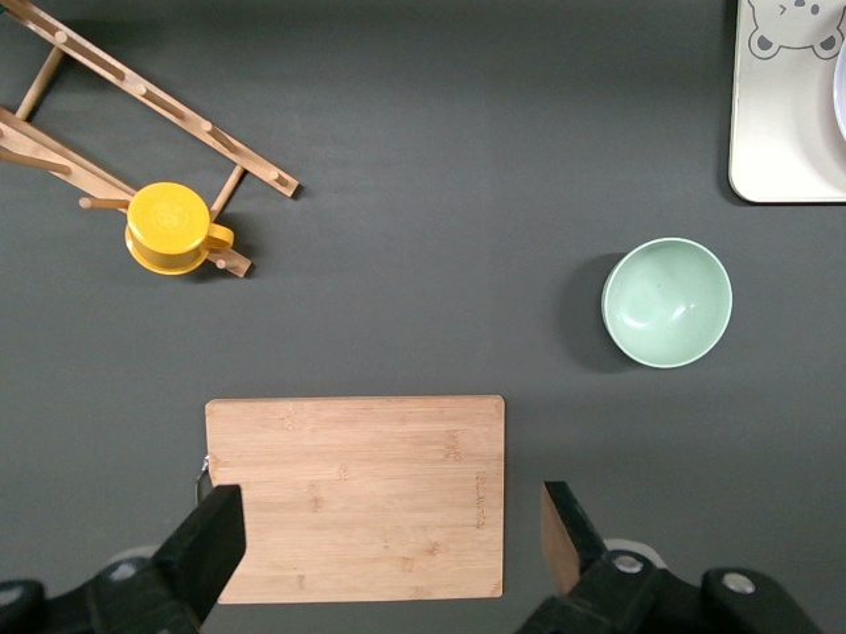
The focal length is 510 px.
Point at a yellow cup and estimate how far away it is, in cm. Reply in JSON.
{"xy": [172, 231], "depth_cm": 45.7}
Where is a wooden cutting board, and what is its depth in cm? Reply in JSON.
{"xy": [374, 494], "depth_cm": 58.1}
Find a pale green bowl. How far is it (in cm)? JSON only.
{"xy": [668, 291], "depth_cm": 57.1}
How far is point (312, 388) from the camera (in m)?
0.580
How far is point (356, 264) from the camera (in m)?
0.568
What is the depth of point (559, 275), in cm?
57.7
